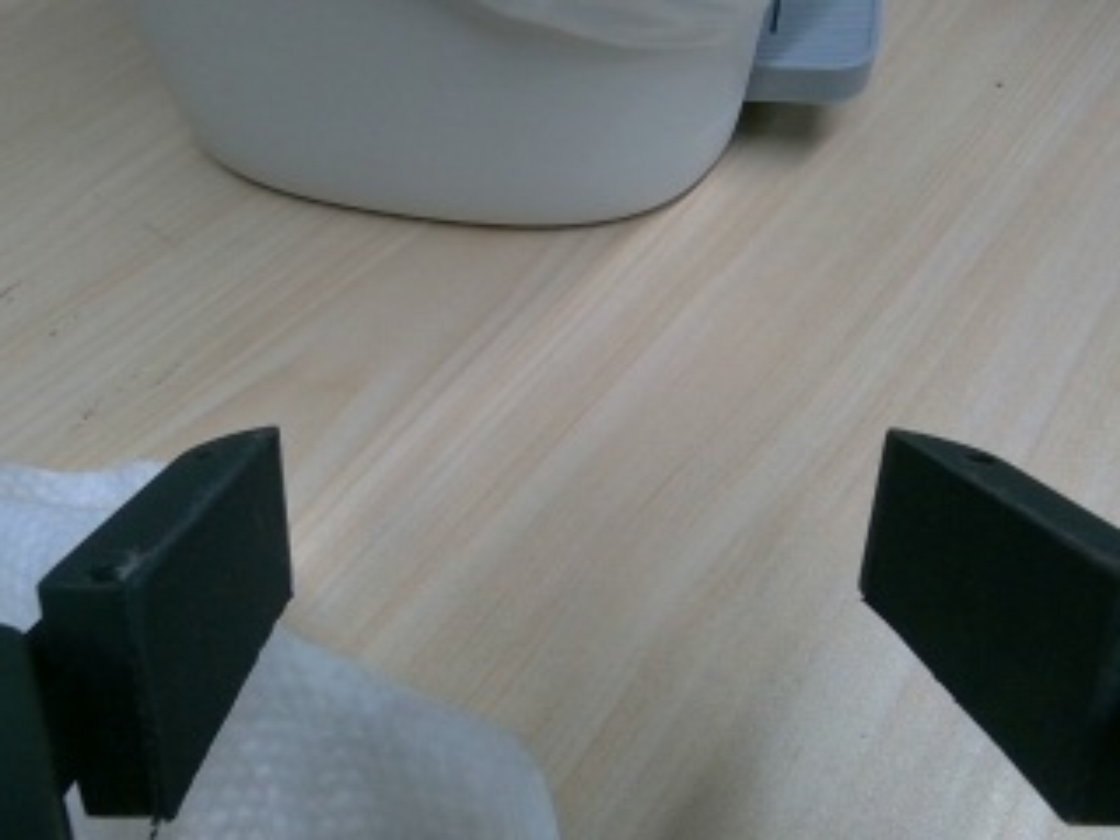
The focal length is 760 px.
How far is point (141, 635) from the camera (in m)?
0.065
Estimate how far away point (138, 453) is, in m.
0.179
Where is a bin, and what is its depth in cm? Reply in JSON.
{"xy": [453, 106], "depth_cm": 18.6}
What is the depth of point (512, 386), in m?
0.185
